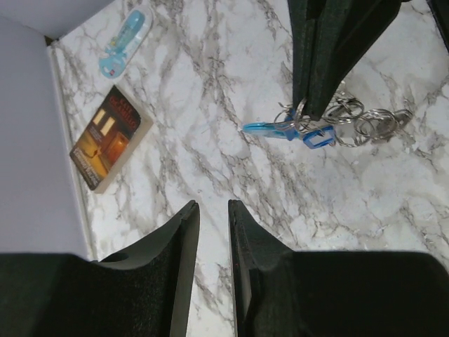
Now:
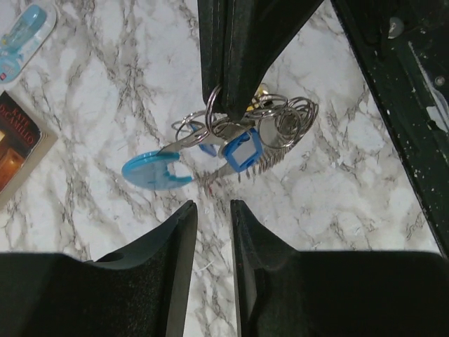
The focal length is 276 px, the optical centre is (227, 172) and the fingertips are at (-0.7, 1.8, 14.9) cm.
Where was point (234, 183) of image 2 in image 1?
[305, 165]
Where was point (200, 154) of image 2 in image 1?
[274, 138]
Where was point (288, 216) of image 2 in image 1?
[356, 198]
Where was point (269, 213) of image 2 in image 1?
[337, 194]
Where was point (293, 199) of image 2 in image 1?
[362, 182]
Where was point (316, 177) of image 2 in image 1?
[387, 162]
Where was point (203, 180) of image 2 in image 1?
[276, 162]
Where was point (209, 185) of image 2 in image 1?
[281, 166]
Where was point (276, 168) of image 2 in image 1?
[347, 153]
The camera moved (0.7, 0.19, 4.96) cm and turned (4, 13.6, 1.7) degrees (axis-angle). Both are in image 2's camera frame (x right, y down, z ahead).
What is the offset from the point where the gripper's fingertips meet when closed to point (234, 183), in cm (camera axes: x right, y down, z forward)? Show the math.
Same point in image 1: (305, 165)
Lens distortion: small
With the camera's turn undone = (305, 165) rotated by (-4, -13.6, -1.7) degrees = (238, 183)
Shift in x = 238 - 234 = 4 px, too small to triangulate
Estimated depth ≈ 40.1 cm
Right of the camera = (x - centre x) * depth / focal length = (234 - 227) * 40.1 / 276 = 1.0 cm
Down from the camera = (y - centre y) * depth / focal length = (183 - 172) * 40.1 / 276 = 1.6 cm
From the fingertips = (right, down, depth) - fingertips = (1.0, 1.6, 40.1) - (-0.7, 1.8, 14.9) = (1.7, -0.2, 25.2) cm
Would closing now pinch that exact spot? no
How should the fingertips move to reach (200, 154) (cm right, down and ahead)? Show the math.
Same point in image 1: (274, 138)
Lens distortion: small
With the camera's turn undone = (274, 138) rotated by (-4, -13.6, -1.7) degrees = (207, 157)
Shift in x = 207 - 200 = 7 px, too small to triangulate
Estimated depth ≈ 41.3 cm
Right of the camera = (x - centre x) * depth / focal length = (200 - 227) * 41.3 / 276 = -4.0 cm
Down from the camera = (y - centre y) * depth / focal length = (154 - 172) * 41.3 / 276 = -2.7 cm
From the fingertips = (right, down, depth) - fingertips = (-4.0, -2.7, 41.3) - (-0.7, 1.8, 14.9) = (-3.3, -4.5, 26.4) cm
Would closing now pinch that exact spot? no
